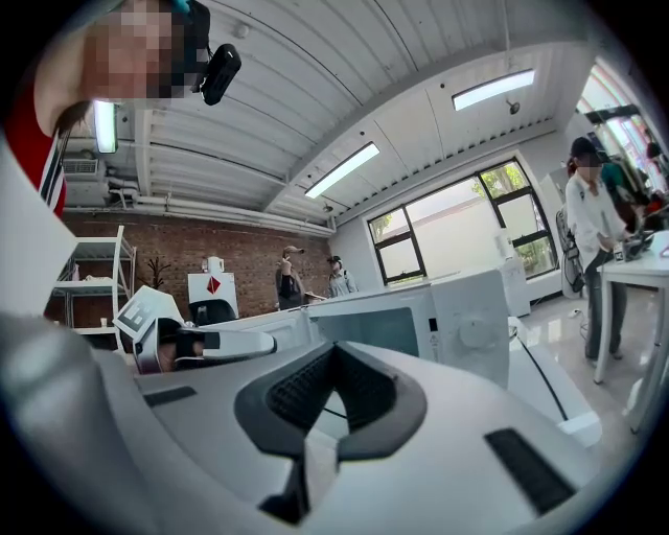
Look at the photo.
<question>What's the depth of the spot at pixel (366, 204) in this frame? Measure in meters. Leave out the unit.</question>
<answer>3.096</answer>
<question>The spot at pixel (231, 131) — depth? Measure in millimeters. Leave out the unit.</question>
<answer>1150</answer>
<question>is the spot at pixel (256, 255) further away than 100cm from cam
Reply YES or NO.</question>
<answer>YES</answer>
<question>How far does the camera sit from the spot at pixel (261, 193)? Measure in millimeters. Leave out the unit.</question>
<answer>2262</answer>
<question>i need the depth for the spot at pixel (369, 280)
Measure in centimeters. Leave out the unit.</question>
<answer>320.4</answer>
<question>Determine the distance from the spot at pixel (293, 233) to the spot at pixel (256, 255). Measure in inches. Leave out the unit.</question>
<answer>37.6</answer>
